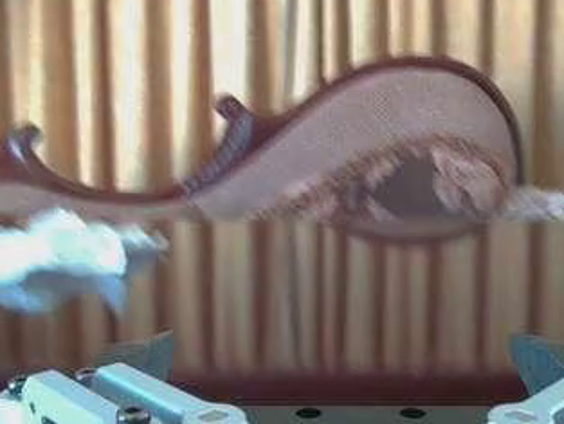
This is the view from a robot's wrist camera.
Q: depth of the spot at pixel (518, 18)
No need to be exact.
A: About 8 feet
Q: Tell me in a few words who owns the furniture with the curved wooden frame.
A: Can't tell from the photo.
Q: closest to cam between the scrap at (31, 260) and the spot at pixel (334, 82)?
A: The scrap at (31, 260)
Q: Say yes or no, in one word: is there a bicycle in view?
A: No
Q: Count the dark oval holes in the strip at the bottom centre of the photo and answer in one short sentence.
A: There are two dark oval holes.
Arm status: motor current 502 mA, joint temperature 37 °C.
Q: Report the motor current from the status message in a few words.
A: 502 mA
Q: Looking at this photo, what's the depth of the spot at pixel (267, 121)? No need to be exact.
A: About 6 feet
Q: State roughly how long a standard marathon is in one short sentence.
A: A marathon is about 42.2 kilometres long.
